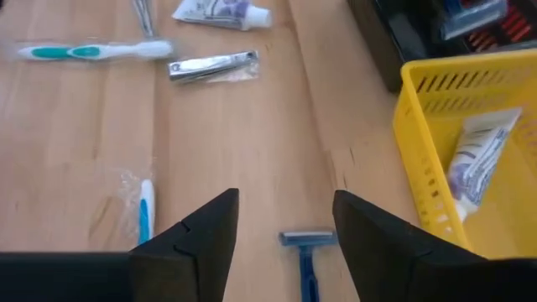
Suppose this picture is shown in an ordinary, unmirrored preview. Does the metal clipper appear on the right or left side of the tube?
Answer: left
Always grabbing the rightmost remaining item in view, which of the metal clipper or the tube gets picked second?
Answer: the metal clipper
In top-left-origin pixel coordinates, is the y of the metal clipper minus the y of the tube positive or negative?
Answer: negative
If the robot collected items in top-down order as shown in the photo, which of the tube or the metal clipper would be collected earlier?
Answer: the metal clipper
